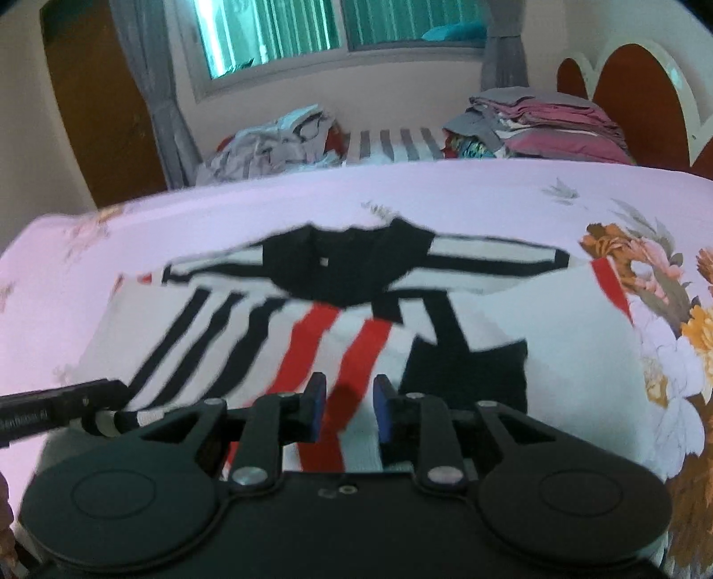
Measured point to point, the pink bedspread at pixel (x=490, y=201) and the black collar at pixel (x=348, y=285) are 20 cm apart.
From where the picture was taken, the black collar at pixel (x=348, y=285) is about 26 cm away.
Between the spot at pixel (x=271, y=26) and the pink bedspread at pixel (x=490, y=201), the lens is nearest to the pink bedspread at pixel (x=490, y=201).
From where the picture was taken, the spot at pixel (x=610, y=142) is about 65 cm away.
